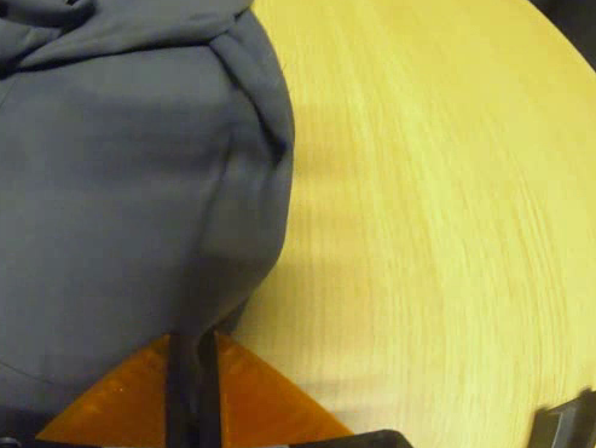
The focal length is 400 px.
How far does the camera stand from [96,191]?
0.16 m

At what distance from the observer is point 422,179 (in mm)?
194

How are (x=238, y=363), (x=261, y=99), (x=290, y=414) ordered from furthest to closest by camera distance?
(x=261, y=99) → (x=238, y=363) → (x=290, y=414)

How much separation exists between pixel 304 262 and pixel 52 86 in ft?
0.64

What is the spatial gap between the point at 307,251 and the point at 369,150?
0.236 feet

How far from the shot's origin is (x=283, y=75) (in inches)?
8.35

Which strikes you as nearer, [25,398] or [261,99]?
[25,398]

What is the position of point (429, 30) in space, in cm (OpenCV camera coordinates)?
(12.2, -17.0, 27.4)

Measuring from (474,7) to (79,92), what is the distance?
38.7cm

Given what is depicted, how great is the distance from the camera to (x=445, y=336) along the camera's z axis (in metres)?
0.16

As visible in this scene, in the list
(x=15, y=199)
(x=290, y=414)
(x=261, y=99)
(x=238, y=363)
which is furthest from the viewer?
(x=261, y=99)

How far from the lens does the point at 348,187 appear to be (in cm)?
18.6

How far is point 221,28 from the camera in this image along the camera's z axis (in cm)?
22.0

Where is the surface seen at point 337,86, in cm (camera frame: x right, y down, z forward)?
(2.8, -9.1, 22.1)

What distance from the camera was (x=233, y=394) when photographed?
0.349 feet

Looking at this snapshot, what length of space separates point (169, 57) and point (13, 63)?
11.1cm

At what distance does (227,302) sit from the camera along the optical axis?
0.15 meters

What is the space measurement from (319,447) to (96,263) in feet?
0.40

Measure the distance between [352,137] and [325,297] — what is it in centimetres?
9.7

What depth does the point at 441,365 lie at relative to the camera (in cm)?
14.9

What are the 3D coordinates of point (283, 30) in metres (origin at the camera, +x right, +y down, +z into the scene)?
(-0.002, -0.154, 0.247)

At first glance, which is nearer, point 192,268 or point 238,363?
point 238,363

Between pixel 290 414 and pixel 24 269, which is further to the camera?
pixel 24 269
